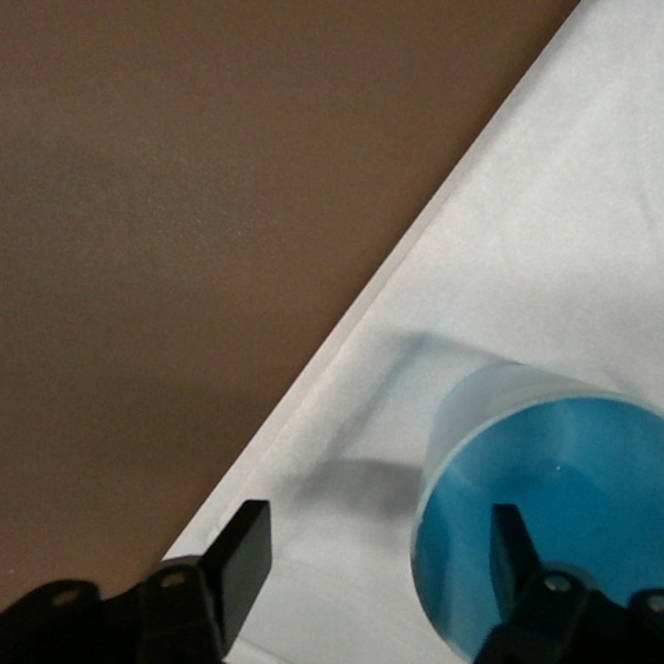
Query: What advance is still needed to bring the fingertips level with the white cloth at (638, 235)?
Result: around 4.7 centimetres
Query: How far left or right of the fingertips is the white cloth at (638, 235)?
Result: right: 9.5 centimetres
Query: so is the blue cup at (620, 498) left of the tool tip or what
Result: no
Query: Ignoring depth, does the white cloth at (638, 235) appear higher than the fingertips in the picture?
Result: yes
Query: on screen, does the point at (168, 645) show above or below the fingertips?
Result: below
